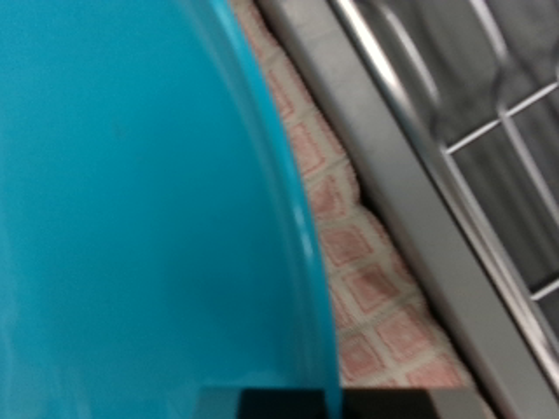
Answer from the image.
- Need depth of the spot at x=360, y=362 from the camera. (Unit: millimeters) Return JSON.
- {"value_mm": 211}
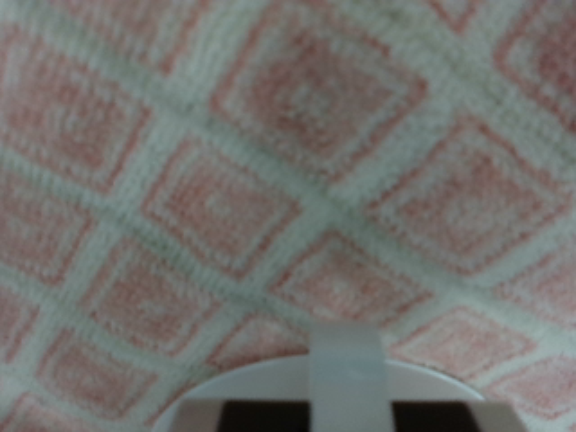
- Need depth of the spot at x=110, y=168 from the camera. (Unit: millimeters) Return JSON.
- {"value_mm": 72}
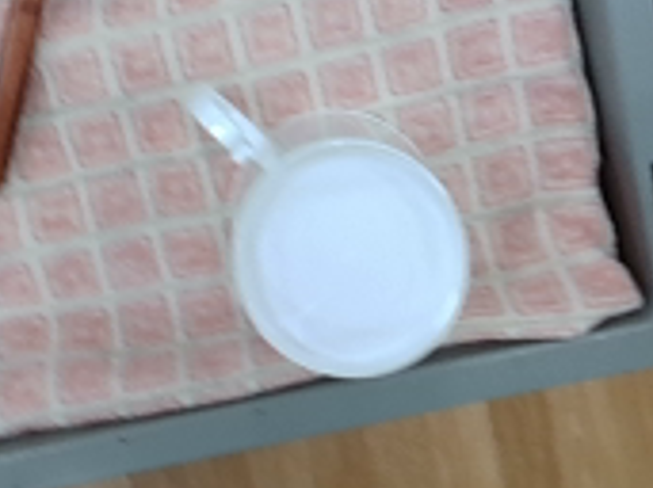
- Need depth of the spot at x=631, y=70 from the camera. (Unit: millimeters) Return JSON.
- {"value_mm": 372}
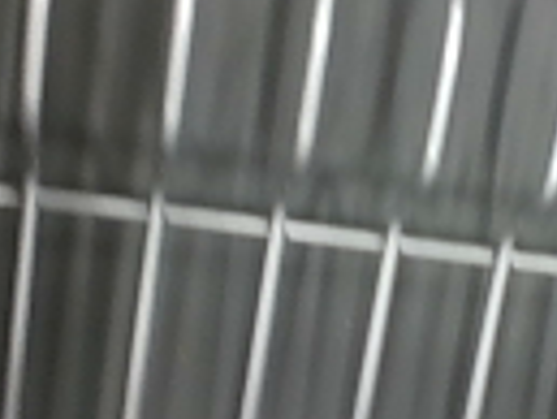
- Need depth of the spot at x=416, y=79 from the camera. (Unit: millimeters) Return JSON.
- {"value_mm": 352}
